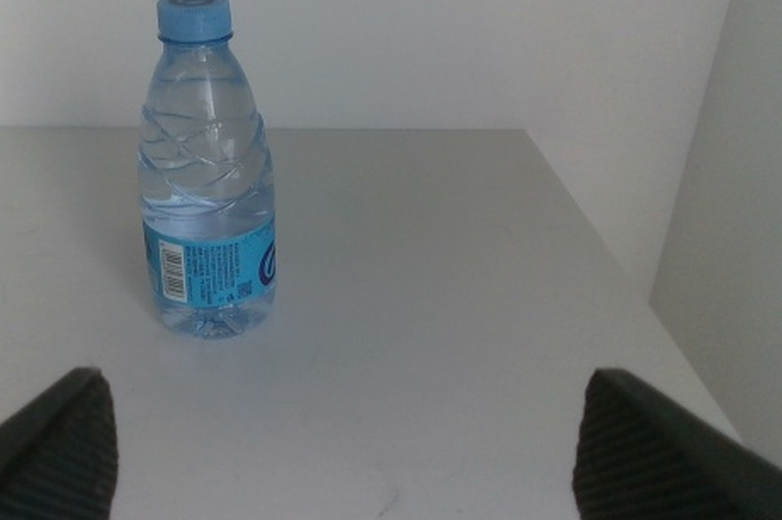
How far off is the bottle from the hand's fingertips? No need to be exact.

24 centimeters

